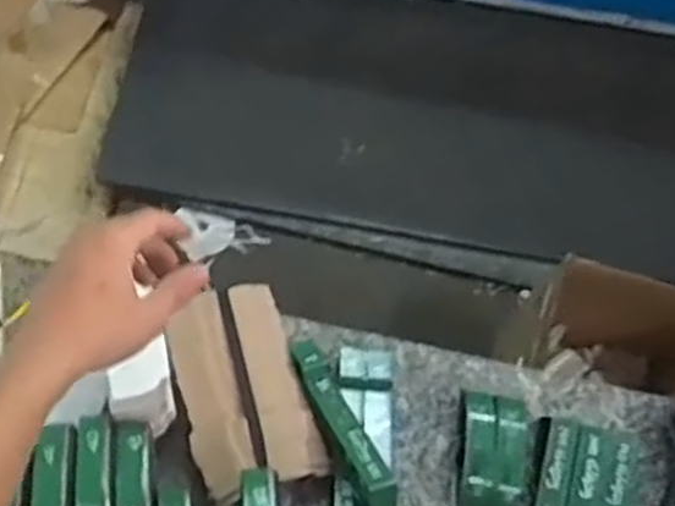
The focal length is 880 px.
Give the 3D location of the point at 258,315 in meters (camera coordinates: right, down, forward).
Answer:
(-0.098, 0.078, 1.086)

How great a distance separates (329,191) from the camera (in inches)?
97.63

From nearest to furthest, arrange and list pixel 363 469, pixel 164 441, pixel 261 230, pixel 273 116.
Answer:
pixel 363 469 < pixel 164 441 < pixel 261 230 < pixel 273 116

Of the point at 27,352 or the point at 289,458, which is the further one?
the point at 289,458

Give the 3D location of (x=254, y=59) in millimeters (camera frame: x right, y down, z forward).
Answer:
(-228, -528, 2415)

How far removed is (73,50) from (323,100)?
67.9 cm

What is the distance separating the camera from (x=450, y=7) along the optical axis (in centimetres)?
229.4

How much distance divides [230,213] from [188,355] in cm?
95.2

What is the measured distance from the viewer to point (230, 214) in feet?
6.45

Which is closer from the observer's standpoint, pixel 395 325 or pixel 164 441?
pixel 164 441

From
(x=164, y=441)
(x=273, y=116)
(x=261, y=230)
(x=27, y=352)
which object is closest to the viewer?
(x=27, y=352)

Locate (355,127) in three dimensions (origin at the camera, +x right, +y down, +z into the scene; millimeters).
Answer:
(42, -337, 2428)

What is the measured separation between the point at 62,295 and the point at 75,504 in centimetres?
39.7

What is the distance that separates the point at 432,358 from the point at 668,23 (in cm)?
149.3

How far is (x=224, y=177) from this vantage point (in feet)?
8.25

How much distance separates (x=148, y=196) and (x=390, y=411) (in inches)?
42.34

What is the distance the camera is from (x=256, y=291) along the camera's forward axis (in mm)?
1103

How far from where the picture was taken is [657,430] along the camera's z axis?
114.2cm

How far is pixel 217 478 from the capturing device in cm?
97.0

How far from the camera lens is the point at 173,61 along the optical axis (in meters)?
2.41

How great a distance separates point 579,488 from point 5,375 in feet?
2.50

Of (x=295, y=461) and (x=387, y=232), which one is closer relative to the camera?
(x=295, y=461)

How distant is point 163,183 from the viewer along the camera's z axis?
248.1 centimetres
